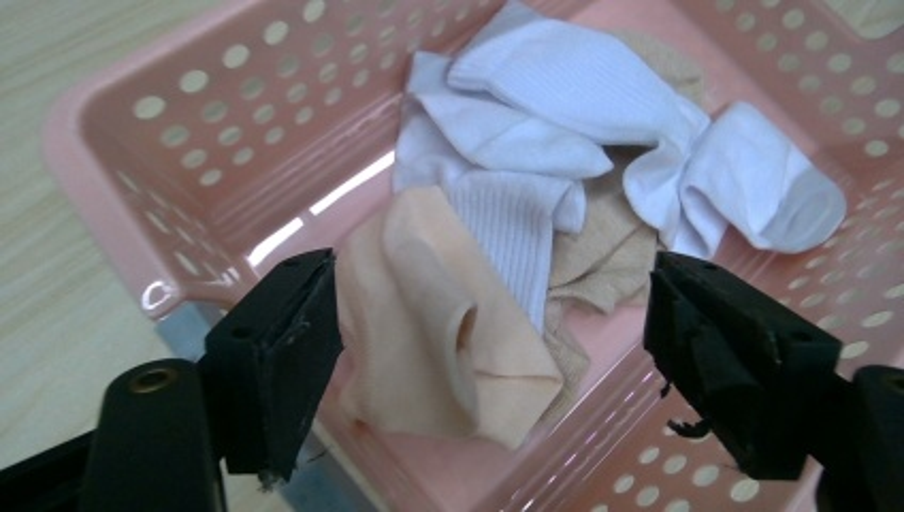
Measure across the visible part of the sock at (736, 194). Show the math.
Physical size ≈ 6.5 cm
Edges: (694, 154), (797, 253)
Size in the image = √((797 - 694)² + (253 - 154)²) = 143 px
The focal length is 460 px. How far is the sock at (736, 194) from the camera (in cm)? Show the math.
Depth = focal length × physical size / size in the image = 460 × 6.5 / 143 = 20.9 cm
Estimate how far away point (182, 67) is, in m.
0.14
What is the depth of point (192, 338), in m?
0.11
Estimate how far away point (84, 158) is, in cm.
11.9
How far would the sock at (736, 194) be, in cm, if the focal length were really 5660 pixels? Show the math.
Depth = focal length × physical size / size in the image = 5660 × 6.5 / 143 = 257.3 cm
